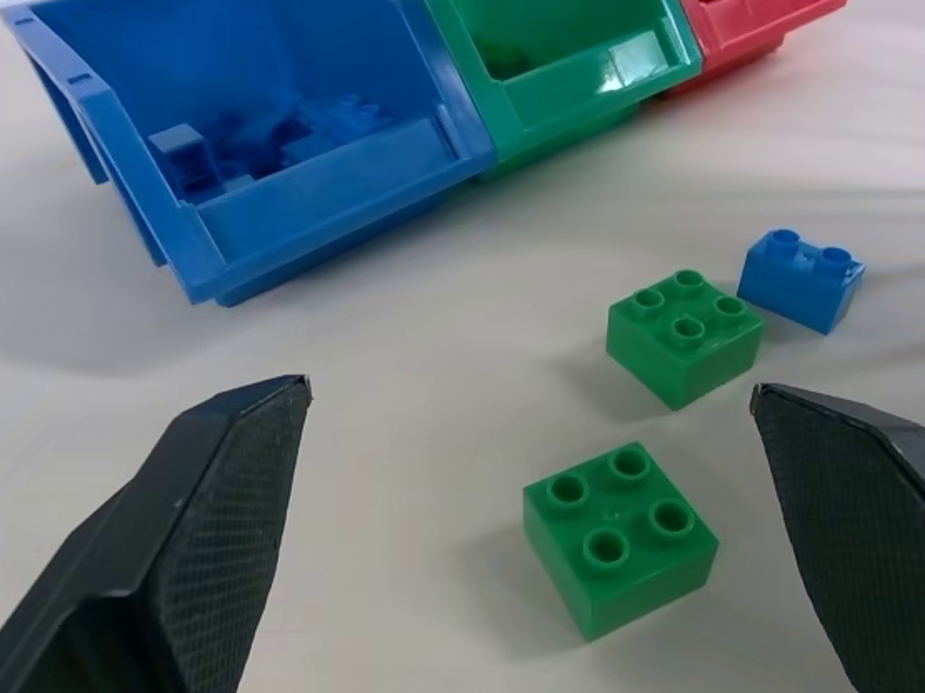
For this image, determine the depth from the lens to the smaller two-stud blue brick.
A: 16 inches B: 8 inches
B
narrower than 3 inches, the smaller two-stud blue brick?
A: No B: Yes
B
